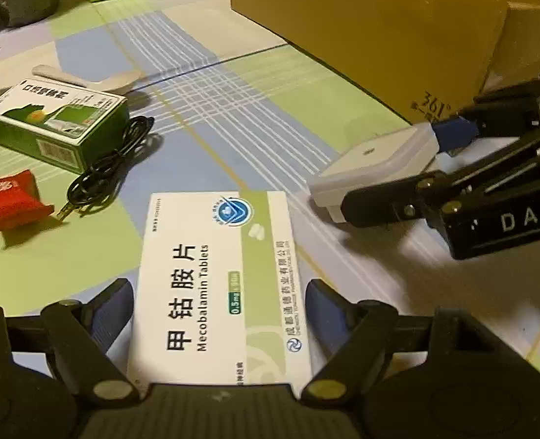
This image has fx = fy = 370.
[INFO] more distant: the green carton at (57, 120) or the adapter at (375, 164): The green carton
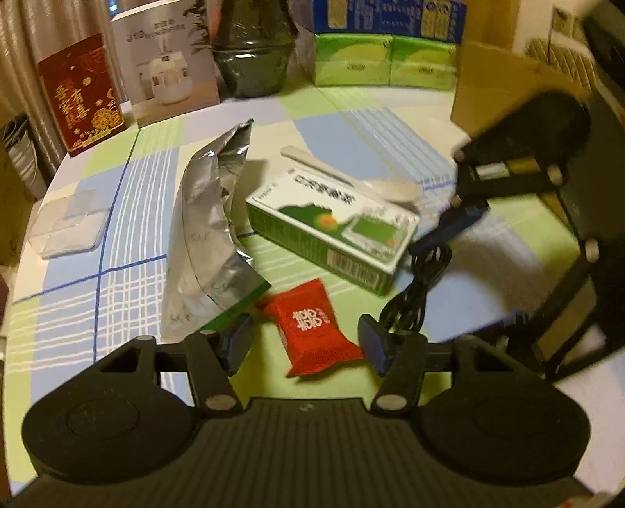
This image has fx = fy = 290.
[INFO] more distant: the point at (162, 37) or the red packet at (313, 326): The point at (162, 37)
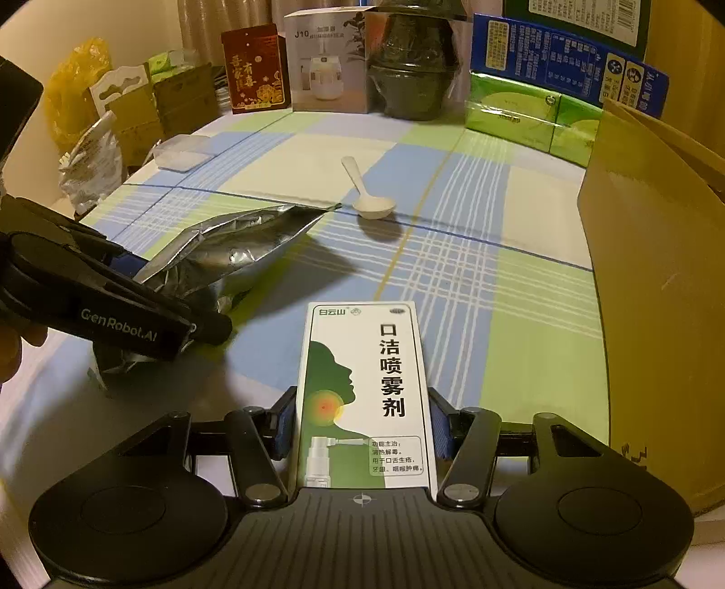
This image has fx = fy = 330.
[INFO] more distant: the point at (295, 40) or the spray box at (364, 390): The point at (295, 40)
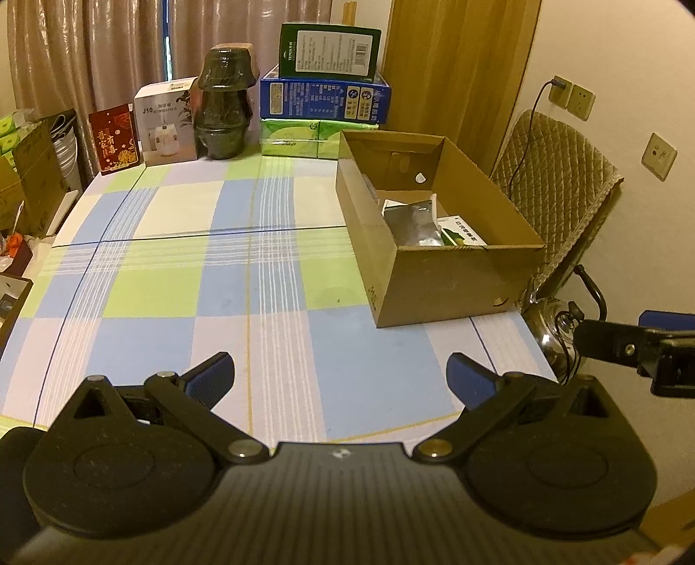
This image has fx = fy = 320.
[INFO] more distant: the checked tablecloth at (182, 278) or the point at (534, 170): The point at (534, 170)
